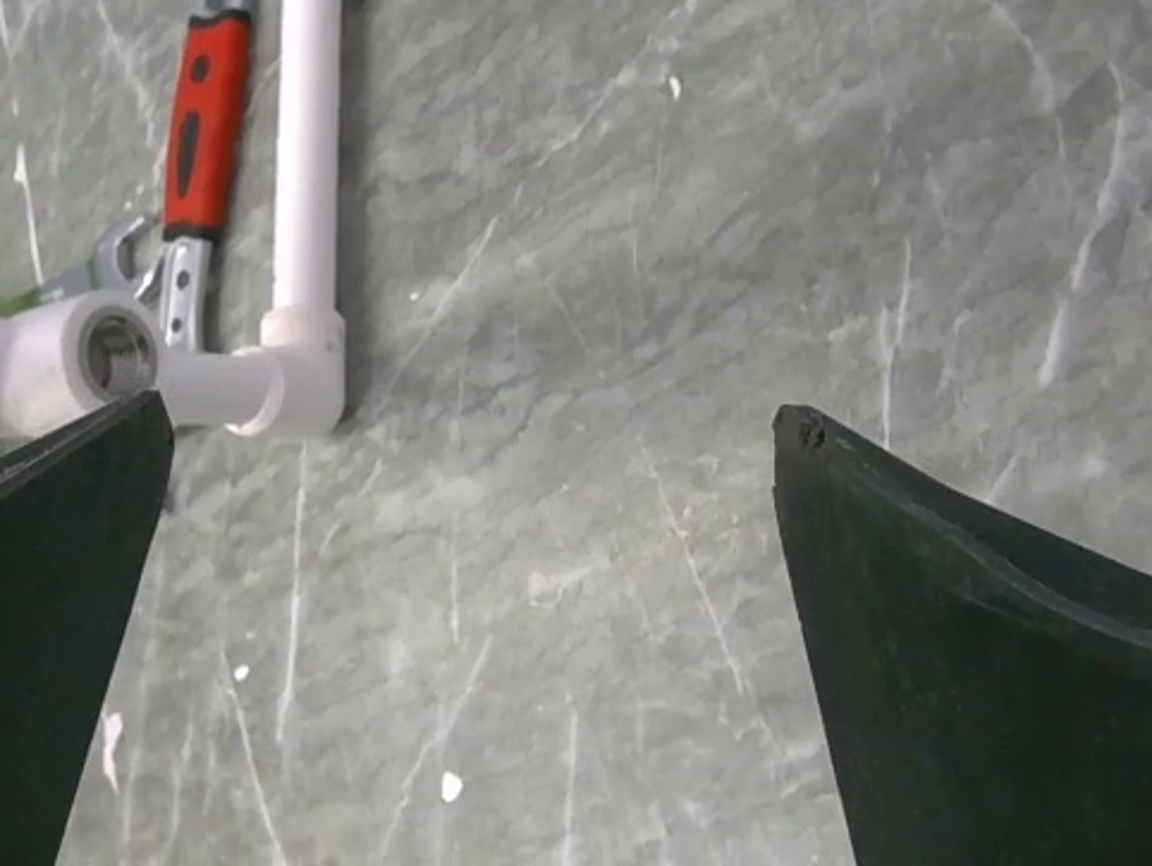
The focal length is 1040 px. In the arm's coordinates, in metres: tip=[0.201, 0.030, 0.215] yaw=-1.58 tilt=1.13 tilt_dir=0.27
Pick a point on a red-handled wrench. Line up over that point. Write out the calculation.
Red-handled wrench: pixel (204, 125)
Going straight down, the gripper lands at: (822, 449)
Offset right in the picture ~ -0.260 m
Offset up in the picture ~ 0.146 m
Picture right, in the arm's axes = (cos(yaw), sin(yaw)) = (cos(-1.58), sin(-1.58)) = (-0.009, -1.000)
Picture up, in the arm's axes = (-sin(yaw), cos(yaw)) = (1.000, -0.009)
Move = offset right * picture right + offset up * picture up = -0.260 * (-0.009, -1.000) + 0.146 * (1.000, -0.009) = (0.148, 0.259) m
New position = tip + move = (0.201, 0.030) + (0.148, 0.259) = (0.349, 0.289) m
Length of the move = sqrt(0.148**2 + 0.259**2) = 0.298 m
Already lined up (within 0.02 m)? 0.298 >= 0.02, so no
